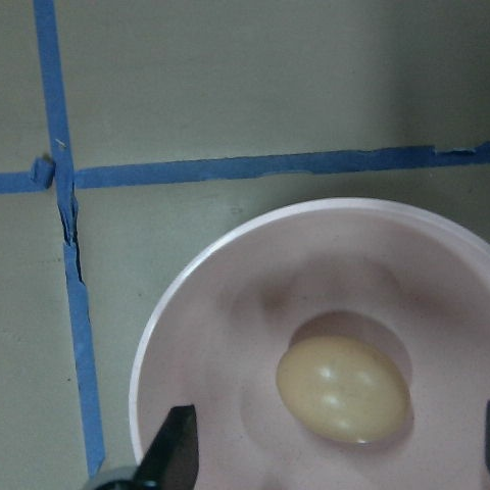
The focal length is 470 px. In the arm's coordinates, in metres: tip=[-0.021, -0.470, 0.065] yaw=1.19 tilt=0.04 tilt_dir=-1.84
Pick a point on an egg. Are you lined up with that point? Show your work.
Egg: pixel (346, 392)
Going straight down, the gripper lands at: (334, 376)
Gap right in the picture ≈ 0.005 m
Gap up in the picture ≈ -0.008 m
Picture right, in the arm's axes = (cos(yaw), sin(yaw)) = (cos(1.19), sin(1.19)) = (0.372, 0.928)
Picture up, in the arm's axes = (-sin(yaw), cos(yaw)) = (-0.928, 0.372)
Move = gap right * picture right + gap up * picture up = 0.005 * (0.372, 0.928) + (-0.008) * (-0.928, 0.372) = (0.009, 0.002) m
New position = tip + move = (-0.021, -0.470) + (0.009, 0.002) = (-0.012, -0.468) m
Distance to move = sqrt(0.009^2 + 0.002^2) = 0.009 m
Lined up (within 0.02 m)? 0.009 < 0.02, so yes
